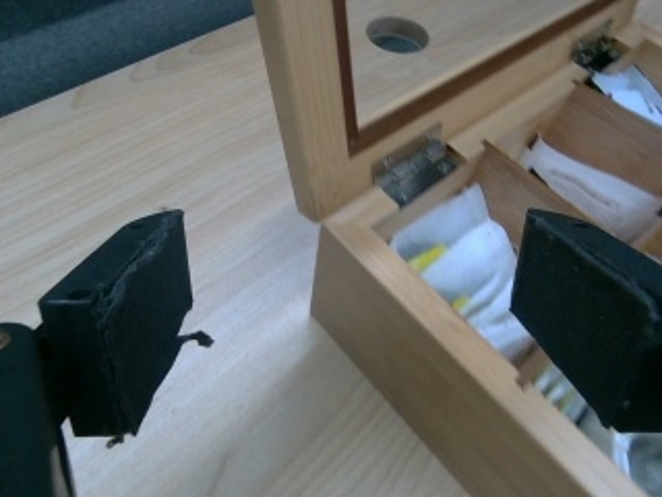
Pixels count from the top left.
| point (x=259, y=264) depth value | 0.230 metres |
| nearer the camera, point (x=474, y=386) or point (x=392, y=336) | Point (x=474, y=386) |
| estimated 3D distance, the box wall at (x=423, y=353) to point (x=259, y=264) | 0.108 metres |
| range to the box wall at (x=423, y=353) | 0.149 metres |
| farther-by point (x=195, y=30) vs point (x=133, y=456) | 1.246 metres |
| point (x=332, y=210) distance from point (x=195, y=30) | 1.501 metres |
